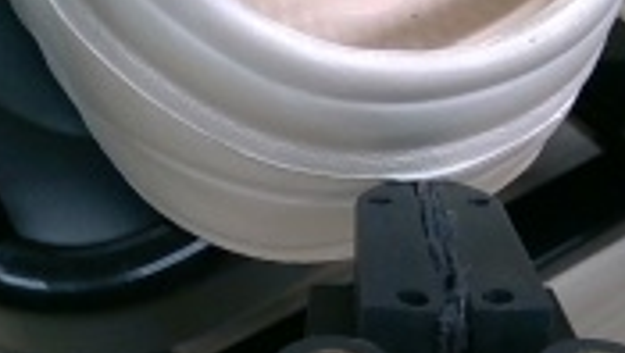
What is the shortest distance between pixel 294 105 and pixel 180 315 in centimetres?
6.6

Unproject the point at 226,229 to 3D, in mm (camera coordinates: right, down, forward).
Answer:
(-12, 8, 111)

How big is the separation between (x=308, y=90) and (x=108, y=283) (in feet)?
0.22

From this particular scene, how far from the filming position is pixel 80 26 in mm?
93

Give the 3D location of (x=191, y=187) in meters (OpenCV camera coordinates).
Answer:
(-0.016, 0.002, 0.104)

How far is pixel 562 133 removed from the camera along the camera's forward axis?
0.31 m

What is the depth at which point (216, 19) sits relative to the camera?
8.7 centimetres

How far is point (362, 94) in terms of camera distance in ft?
0.30

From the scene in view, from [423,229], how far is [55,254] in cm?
7.9

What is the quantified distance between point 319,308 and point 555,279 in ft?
0.63

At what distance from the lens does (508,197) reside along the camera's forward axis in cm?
28.0

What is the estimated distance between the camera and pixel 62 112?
0.528ft

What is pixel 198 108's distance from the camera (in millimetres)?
93

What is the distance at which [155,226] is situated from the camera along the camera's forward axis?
14.1 centimetres

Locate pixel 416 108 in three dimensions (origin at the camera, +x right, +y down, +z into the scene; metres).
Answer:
(0.012, -0.008, 0.092)

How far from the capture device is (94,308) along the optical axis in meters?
0.14
